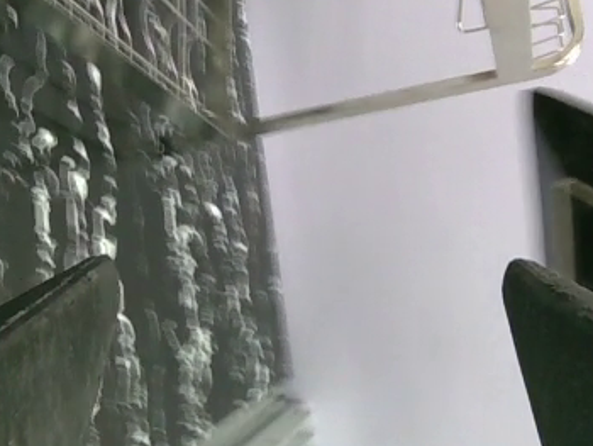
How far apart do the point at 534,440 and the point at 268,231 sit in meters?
0.445

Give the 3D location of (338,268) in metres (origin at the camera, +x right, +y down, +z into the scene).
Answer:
(0.059, 0.063, 0.938)

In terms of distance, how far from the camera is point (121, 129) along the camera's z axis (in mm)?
614

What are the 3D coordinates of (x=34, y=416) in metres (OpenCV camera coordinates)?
(-0.041, 0.030, 0.106)

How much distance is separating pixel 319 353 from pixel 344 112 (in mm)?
429

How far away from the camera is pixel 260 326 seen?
86.4cm

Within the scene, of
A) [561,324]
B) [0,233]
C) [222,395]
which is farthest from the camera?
[222,395]

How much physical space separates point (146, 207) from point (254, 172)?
0.954 feet

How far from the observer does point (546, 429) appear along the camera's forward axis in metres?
0.122

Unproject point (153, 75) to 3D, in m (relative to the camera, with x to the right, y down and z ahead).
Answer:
(-0.145, -0.150, 0.668)

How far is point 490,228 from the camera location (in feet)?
2.858

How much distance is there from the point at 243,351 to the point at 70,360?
0.697 meters

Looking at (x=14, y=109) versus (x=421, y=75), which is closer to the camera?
(x=14, y=109)

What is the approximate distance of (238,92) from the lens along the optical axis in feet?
2.937

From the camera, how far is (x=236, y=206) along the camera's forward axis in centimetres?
84.1

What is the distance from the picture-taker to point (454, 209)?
886 millimetres

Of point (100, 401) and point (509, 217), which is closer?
point (100, 401)

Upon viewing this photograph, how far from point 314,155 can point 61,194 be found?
0.477m

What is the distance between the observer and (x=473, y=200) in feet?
2.880

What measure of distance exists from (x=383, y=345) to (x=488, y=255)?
0.190 metres

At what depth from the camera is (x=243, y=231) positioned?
2.783 feet

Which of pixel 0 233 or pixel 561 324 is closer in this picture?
pixel 561 324

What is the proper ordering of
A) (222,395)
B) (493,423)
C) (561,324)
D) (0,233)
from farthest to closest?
(493,423), (222,395), (0,233), (561,324)
